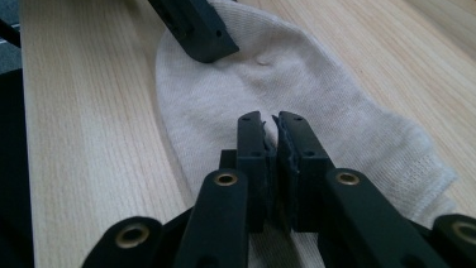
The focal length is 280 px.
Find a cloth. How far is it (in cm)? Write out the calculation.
Location: (282, 75)
Edges: (157, 89), (416, 124)
Size in pixels = √((416 - 157)² + (124 - 89)²) = 261 px
Real size ≈ 9.8 cm
Depth = focal length × real size / size in pixels = 280 × 9.8 / 261 = 10.5 cm
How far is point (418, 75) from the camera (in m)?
0.139
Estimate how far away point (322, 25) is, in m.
0.156
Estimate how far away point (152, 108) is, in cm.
12.3
